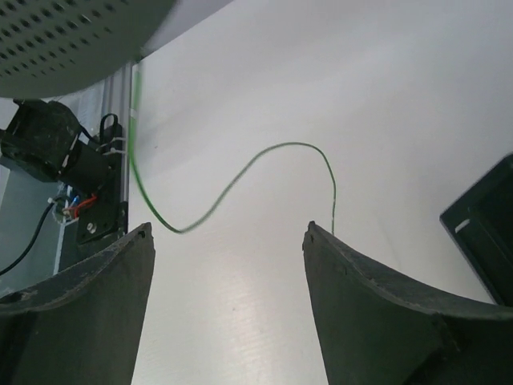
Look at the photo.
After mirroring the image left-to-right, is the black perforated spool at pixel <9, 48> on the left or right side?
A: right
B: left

A

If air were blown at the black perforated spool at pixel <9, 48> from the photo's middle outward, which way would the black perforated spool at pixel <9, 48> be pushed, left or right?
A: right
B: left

B

